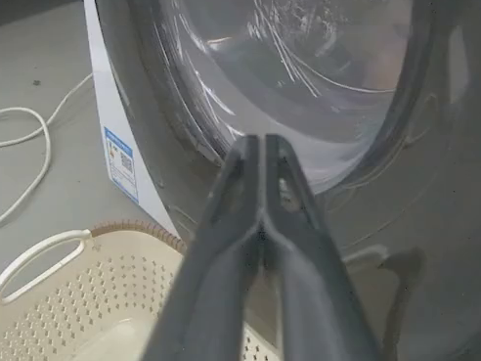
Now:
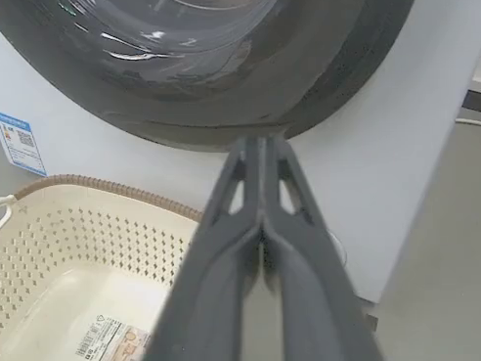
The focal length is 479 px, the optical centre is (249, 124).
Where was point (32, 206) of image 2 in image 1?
[106, 246]
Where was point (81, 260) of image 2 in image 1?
[144, 310]
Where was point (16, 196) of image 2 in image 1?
[92, 232]
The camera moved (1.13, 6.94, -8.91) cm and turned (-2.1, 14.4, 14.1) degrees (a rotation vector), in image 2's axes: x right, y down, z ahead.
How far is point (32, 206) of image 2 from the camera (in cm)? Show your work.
Same point in image 1: (106, 246)
Lens distortion: small
Corrected for the turn = (106, 246) rotated by (2.1, -14.4, -14.1) degrees = (2, 289)
Shift in y = 289 - 206 = 83 px
Pixels from centre = 289 - 124 = 165 px
Depth = (focal length * move down - pixels from centre * move ahead) / shift = (479 * 6.94 - 165 * (-8.91)) / 83 = (3324.26 - (-1470.15)) / 83 = 4794.41 / 83 = 57.8 cm
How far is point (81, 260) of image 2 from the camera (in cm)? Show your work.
Same point in image 1: (144, 310)
Lens distortion: small
Corrected for the turn = (144, 310) rotated by (2.1, -14.4, -14.1) degrees = (63, 340)
Shift in y = 340 - 260 = 80 px
Pixels from centre = 340 - 124 = 216 px
Depth = (focal length * move down - pixels from centre * move ahead) / shift = (479 * 6.94 - 216 * (-8.91)) / 80 = (3324.26 - (-1924.56)) / 80 = 5248.82 / 80 = 65.6 cm
